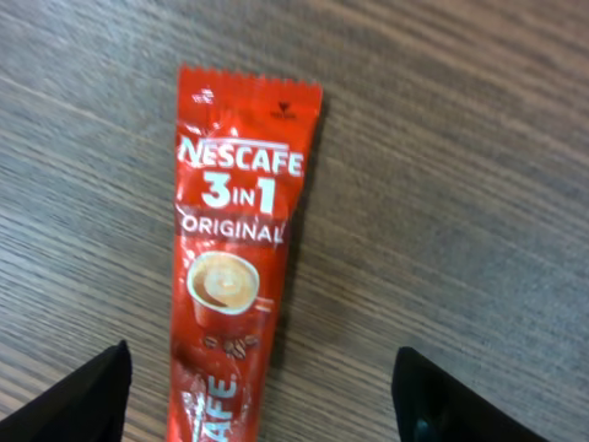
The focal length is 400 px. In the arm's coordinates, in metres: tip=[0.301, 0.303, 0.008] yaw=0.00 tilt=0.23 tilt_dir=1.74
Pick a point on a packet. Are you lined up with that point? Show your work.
Packet: at (247, 116)
Where the gripper would land: (262, 349)
Error right in the picture: about -0.004 m
Error up in the picture: about 0.058 m
Picture right, in the arm's axes = (cos(yaw), sin(yaw)) = (cos(0.00), sin(0.00)) = (1.000, 0.000)
Picture up, in the arm's axes = (-sin(yaw), cos(yaw)) = (0.000, 1.000)
Move = error right * picture right + error up * picture up = -0.004 * (1.000, 0.000) + 0.058 * (0.000, 1.000) = (-0.004, 0.058) m
Target = tip + move = (0.301, 0.303) + (-0.004, 0.058) = (0.297, 0.361) m
Length of the move = sqrt((-0.004)^2 + 0.058^2) = 0.058 m
Lined up (within 0.02 m)? 0.058 >= 0.02, so no
